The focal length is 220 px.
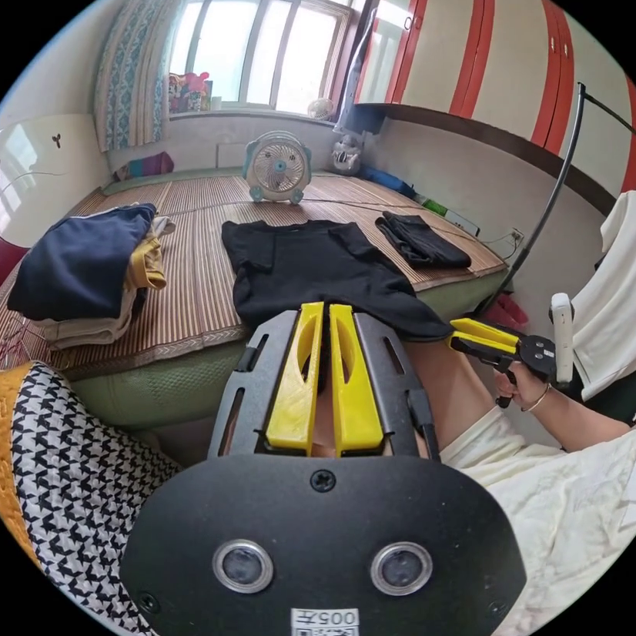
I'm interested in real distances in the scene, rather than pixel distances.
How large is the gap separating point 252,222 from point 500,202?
1.734m

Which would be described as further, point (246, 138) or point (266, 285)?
point (246, 138)

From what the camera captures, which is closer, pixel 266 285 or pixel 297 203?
pixel 266 285

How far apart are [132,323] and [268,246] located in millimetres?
442

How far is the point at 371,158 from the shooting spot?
6.473 feet

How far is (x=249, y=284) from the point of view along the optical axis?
51.9 cm

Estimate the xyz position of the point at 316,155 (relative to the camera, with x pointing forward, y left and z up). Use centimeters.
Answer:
(184.2, 2.7, 165.6)

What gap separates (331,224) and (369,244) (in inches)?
8.54

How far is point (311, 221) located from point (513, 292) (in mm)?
1572

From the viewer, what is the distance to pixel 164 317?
0.419 m

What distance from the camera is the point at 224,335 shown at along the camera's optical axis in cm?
42.3

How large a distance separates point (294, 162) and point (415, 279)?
80.1cm

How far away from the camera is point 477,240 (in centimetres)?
119.5

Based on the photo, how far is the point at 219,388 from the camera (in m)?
0.393

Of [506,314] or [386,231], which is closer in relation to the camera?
[386,231]

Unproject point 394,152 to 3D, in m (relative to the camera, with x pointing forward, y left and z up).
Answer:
(1.727, -0.761, 1.685)

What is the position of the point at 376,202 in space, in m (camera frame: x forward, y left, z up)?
(1.293, -0.383, 0.768)

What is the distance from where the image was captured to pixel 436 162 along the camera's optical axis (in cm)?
143.9

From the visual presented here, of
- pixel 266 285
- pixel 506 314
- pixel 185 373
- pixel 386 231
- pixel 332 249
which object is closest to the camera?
pixel 185 373

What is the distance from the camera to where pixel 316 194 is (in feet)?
3.951

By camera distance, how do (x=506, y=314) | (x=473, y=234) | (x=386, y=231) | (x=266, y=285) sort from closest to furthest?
(x=266, y=285)
(x=386, y=231)
(x=506, y=314)
(x=473, y=234)

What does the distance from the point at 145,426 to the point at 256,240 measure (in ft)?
1.972

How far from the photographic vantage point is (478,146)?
106.9 centimetres
